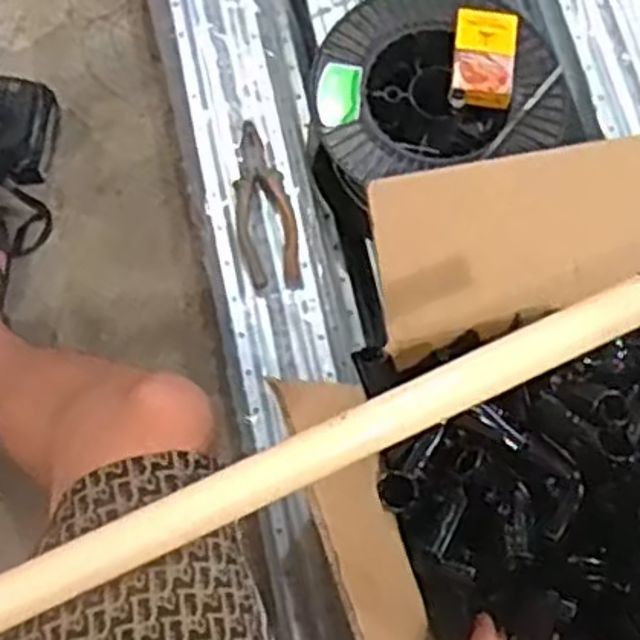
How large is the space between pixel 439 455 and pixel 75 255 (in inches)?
19.95

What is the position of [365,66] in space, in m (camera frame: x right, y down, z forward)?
(0.044, -0.243, 0.864)

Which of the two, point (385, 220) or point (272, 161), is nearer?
point (385, 220)

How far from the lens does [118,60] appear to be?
1064 millimetres

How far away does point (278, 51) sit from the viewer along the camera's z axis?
96.7cm

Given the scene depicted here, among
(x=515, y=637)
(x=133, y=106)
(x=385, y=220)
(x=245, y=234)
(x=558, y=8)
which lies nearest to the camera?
(x=515, y=637)

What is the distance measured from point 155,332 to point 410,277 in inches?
14.02

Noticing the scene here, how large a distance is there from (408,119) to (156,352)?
1.152 feet

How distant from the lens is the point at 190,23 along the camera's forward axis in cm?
92.0

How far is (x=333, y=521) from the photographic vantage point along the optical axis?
23.47 inches

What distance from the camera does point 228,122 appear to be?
0.877 m

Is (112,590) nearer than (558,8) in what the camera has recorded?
Yes

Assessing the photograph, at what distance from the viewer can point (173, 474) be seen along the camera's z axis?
496 mm

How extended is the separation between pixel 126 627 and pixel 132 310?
1.840ft

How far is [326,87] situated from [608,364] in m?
0.369

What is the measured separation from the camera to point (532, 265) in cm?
74.6

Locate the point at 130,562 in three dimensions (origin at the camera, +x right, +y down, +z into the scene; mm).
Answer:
(-100, 129, 471)

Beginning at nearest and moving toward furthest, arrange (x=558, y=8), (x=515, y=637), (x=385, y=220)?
(x=515, y=637) → (x=385, y=220) → (x=558, y=8)

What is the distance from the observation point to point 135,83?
105.5 cm

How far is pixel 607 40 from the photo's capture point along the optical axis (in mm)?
916

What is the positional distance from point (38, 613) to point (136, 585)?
0.176 feet

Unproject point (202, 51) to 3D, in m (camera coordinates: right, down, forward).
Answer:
(-0.118, -0.271, 0.911)

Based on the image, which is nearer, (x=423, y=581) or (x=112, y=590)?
(x=112, y=590)
